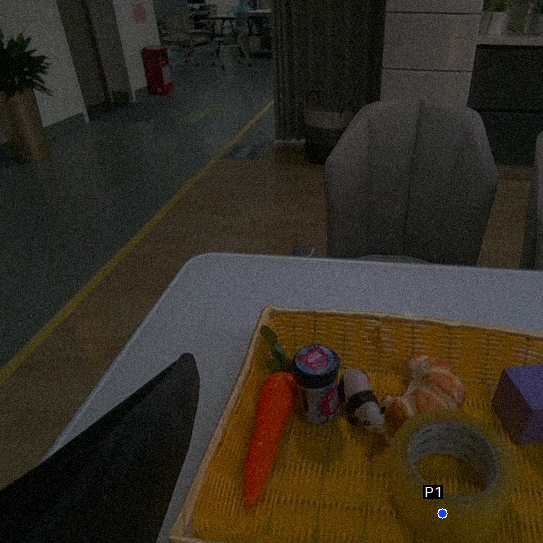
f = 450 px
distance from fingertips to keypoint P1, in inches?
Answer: The gap is 12.9 inches.
